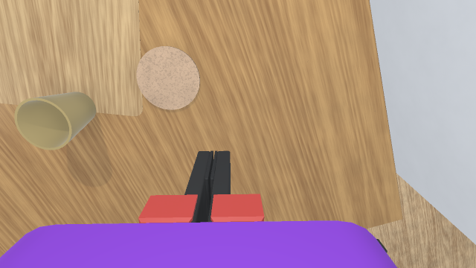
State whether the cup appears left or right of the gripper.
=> left
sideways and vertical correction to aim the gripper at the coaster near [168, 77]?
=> left: 83 mm, up: 16 mm
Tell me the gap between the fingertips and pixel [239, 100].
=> 261 mm
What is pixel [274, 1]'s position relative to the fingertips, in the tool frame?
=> right: 64 mm, up: 114 mm, forward: 253 mm
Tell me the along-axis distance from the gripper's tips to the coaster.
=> 256 mm
